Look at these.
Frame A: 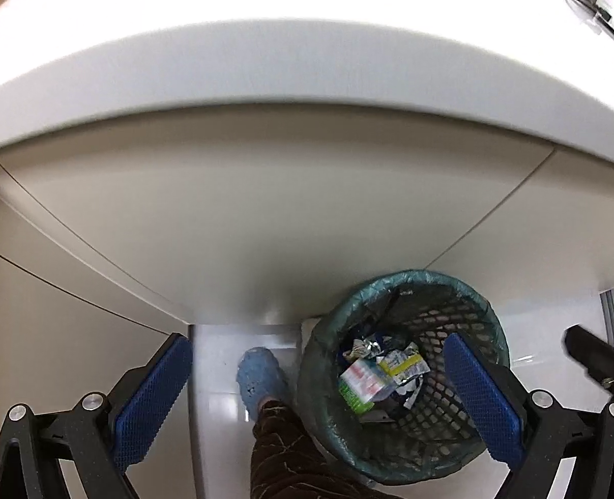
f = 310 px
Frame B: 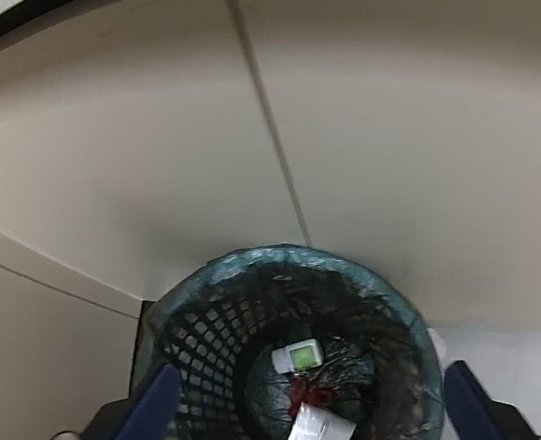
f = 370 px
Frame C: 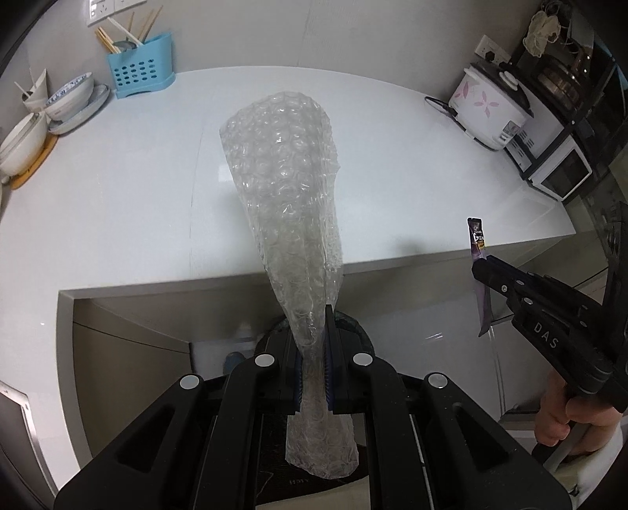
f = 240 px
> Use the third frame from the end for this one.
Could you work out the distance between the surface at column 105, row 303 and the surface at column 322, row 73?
About 421 mm.
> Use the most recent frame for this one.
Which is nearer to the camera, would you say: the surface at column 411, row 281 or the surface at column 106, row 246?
Pretty sure it's the surface at column 106, row 246.
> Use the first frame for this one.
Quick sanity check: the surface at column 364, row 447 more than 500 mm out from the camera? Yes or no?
no
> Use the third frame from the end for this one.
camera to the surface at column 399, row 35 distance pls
I'd say 85 mm.
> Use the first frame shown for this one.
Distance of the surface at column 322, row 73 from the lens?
101 mm, roughly.
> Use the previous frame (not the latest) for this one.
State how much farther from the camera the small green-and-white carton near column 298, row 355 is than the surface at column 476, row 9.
I'd say 409 mm.
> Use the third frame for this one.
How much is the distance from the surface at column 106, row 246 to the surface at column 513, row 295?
My estimate is 403 mm.
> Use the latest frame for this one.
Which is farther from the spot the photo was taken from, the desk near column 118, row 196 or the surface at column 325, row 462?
It would be the desk near column 118, row 196.
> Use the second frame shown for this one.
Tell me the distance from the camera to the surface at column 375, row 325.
Its depth is about 353 mm.
